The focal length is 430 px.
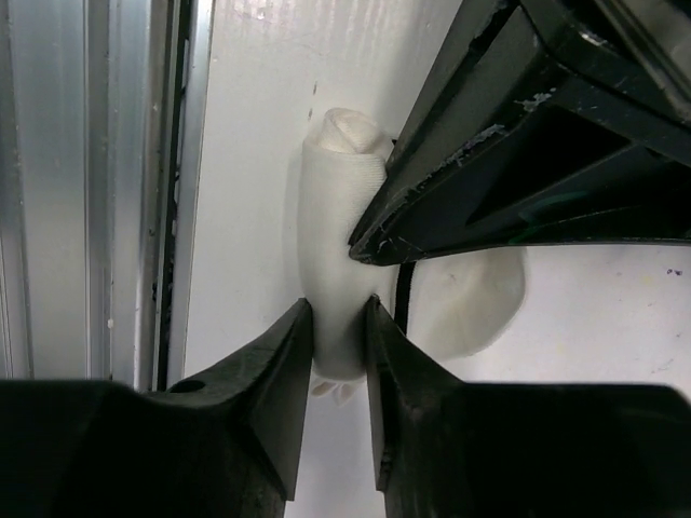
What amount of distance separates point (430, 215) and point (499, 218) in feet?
0.059

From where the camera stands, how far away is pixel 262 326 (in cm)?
16.3

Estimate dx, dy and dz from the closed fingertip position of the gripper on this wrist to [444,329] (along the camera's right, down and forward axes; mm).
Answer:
(41, 10, 17)

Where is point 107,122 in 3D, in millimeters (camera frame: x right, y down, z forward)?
(-79, -43, 134)

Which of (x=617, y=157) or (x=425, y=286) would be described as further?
(x=425, y=286)

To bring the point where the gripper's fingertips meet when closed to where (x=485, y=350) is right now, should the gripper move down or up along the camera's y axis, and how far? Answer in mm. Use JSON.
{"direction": "down", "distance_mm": 19}

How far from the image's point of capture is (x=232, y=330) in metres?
0.163

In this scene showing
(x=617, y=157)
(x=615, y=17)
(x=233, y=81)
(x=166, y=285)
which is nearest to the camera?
(x=615, y=17)

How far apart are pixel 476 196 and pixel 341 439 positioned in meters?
0.128

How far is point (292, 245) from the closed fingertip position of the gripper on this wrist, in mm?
28

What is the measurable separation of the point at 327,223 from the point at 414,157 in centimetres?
3.7

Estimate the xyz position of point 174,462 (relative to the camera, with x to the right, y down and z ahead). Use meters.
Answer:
(-0.019, 0.022, 0.045)

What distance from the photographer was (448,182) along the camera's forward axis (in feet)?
0.330

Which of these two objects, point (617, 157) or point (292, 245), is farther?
point (292, 245)

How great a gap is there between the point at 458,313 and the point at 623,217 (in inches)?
2.83

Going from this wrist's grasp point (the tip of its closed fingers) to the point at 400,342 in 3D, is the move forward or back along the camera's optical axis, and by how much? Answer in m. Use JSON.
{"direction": "back", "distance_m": 0.047}

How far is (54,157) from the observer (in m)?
0.136

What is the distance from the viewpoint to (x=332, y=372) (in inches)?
5.94

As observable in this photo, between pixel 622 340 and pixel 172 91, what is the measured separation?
0.632ft

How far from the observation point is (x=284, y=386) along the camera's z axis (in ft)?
0.297

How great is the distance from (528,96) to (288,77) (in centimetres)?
8.6

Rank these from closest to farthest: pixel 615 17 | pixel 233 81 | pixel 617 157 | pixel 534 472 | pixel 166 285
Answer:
pixel 534 472, pixel 615 17, pixel 617 157, pixel 233 81, pixel 166 285

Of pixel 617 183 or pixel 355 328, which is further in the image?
pixel 355 328

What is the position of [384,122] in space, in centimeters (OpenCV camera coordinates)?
(1.0, -4.4, 13.9)

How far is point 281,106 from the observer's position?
0.136 metres

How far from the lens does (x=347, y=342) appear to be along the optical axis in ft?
0.484

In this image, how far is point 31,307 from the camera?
0.506ft
